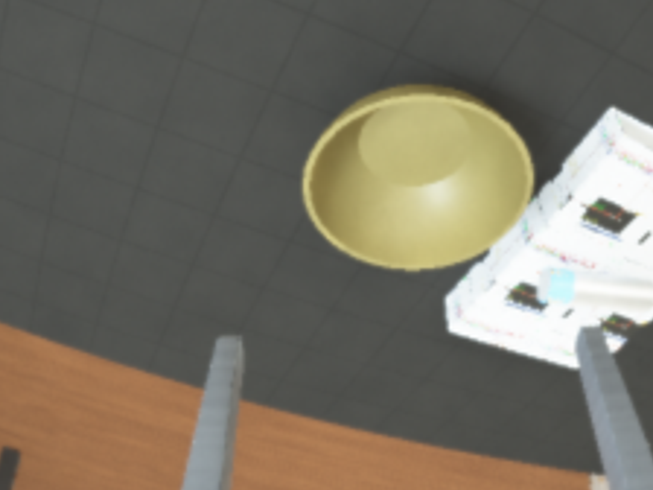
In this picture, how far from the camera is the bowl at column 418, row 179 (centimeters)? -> 39.0 cm.
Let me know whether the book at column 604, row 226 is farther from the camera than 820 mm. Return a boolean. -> False
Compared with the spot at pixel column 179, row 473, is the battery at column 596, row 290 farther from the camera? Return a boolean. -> False
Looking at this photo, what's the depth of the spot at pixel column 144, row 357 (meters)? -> 0.533 m.
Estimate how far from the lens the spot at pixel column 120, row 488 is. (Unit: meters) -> 2.501 m.
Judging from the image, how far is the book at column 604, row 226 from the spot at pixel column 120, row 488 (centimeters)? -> 248.3 cm.
